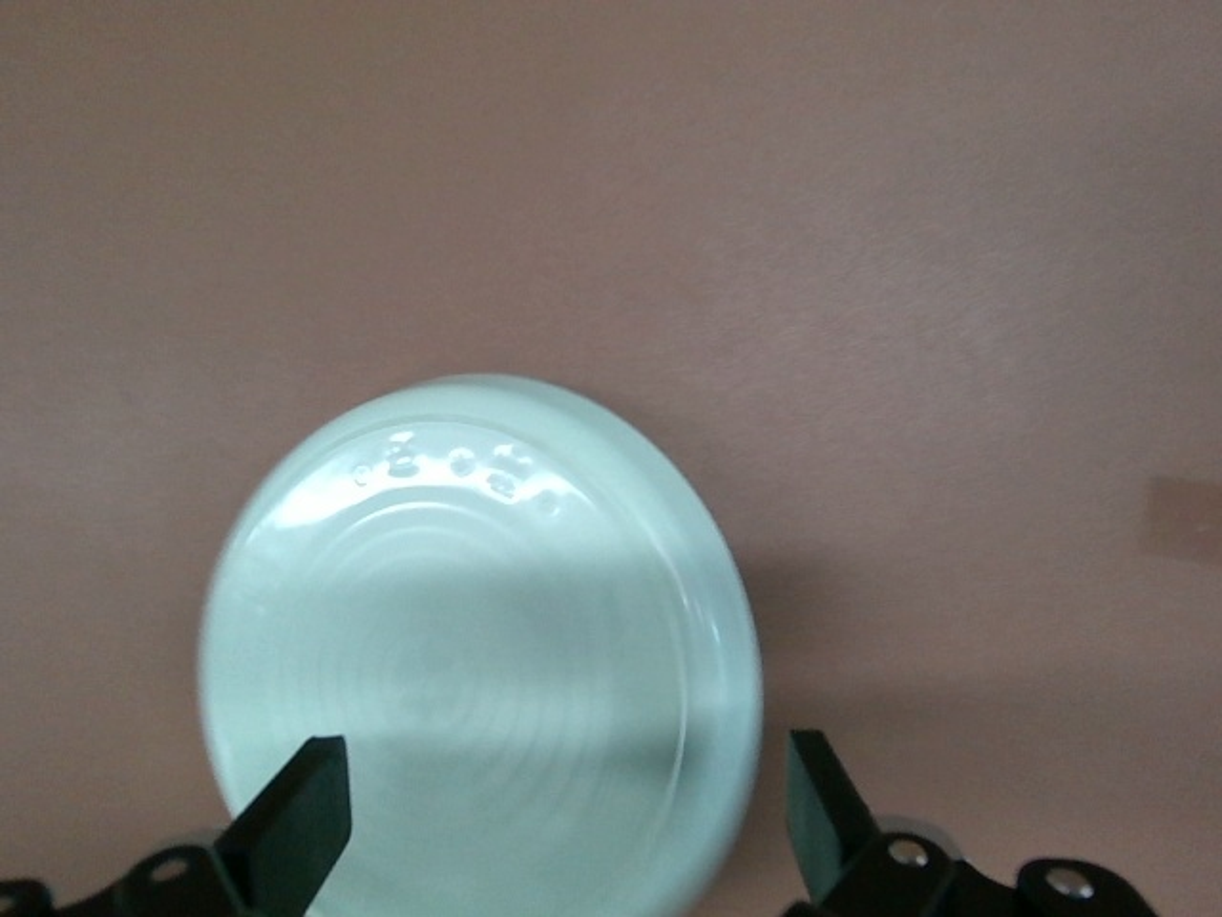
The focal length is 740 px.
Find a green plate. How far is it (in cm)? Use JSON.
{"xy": [480, 629], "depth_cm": 21.9}
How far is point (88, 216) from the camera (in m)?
0.27
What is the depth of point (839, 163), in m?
0.23
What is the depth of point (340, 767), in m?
0.15
